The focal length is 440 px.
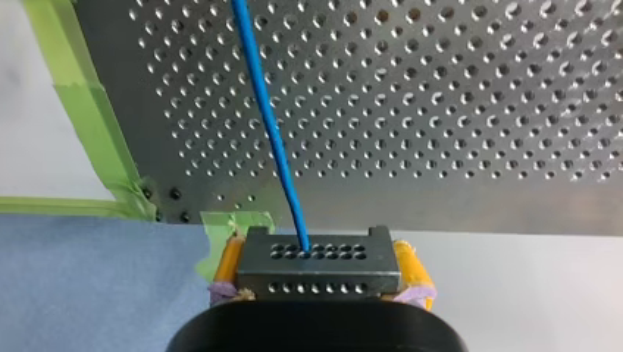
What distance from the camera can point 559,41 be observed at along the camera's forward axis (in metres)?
0.281

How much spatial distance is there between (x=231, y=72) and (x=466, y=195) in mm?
215

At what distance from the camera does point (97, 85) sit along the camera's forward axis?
35.2 cm

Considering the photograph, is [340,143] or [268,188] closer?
[340,143]

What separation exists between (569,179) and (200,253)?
1.424 feet

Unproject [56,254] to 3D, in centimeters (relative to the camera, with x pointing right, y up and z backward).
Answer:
(-33.2, -8.6, -57.4)

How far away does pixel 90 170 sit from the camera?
0.420m

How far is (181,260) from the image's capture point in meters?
0.585

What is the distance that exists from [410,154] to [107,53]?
24.3cm

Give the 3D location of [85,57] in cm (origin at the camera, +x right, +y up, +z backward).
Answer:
(-17.2, 9.9, -33.7)

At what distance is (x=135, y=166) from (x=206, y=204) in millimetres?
72

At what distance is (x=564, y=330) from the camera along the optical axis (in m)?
0.647

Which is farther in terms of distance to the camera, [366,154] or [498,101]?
[366,154]

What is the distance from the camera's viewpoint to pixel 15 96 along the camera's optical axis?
37.3 cm

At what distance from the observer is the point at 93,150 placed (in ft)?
1.303

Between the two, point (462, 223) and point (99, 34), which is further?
point (462, 223)

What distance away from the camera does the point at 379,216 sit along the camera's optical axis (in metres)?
0.401

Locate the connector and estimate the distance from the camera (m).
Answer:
[318,254], 0.117 m
